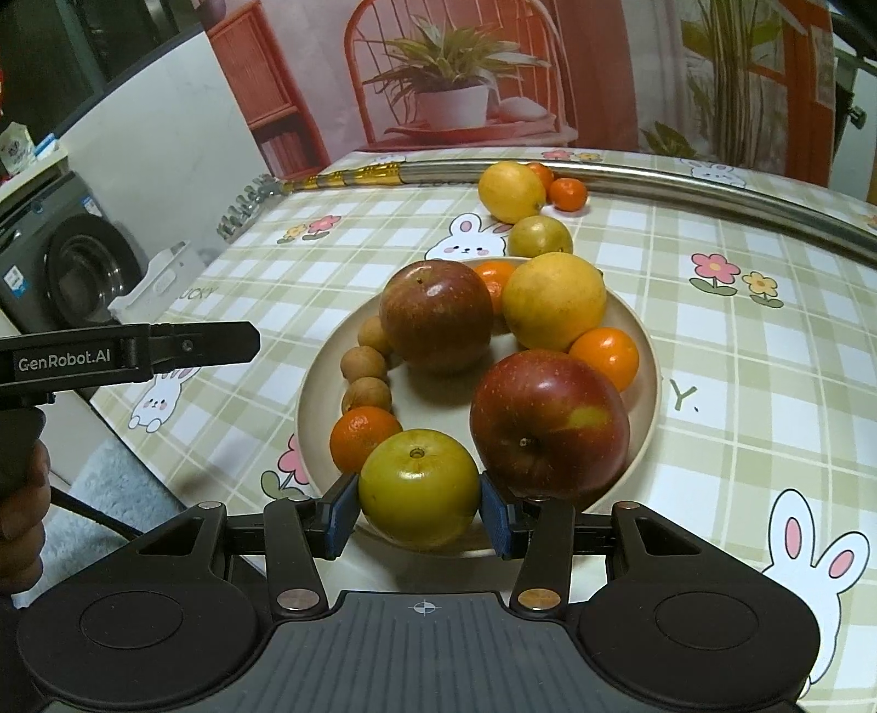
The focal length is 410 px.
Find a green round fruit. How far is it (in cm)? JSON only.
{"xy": [418, 481], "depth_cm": 12.6}
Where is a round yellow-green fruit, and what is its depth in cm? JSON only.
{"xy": [555, 295], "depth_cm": 19.5}
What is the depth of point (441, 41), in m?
0.530
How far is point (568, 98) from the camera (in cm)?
54.5
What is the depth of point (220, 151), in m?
1.121
